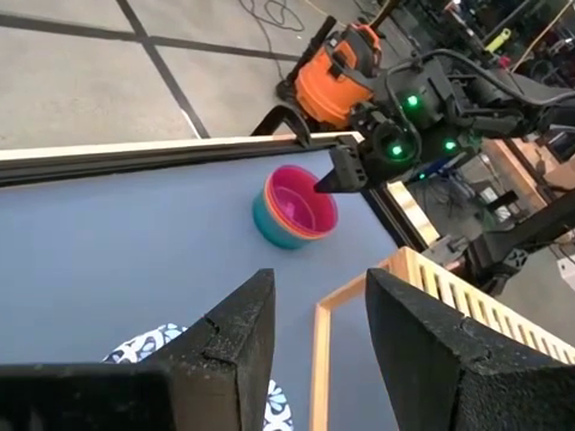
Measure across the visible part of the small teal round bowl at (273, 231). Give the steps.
Actual size ~ 9.4 cm
Opposite edges: (253, 201), (295, 249)
Size in the image = sqrt((295 - 253)**2 + (249 - 201)**2) = 64 px
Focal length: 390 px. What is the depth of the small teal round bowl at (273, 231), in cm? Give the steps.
Depth = focal length * actual size / size in the image = 390 * 9.4 / 64 = 57.3 cm
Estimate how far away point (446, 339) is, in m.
0.066
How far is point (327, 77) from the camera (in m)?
2.493
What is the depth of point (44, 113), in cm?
149.7
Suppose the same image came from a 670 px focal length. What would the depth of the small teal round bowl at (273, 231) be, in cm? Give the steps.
Depth = focal length * actual size / size in the image = 670 * 9.4 / 64 = 98.4 cm
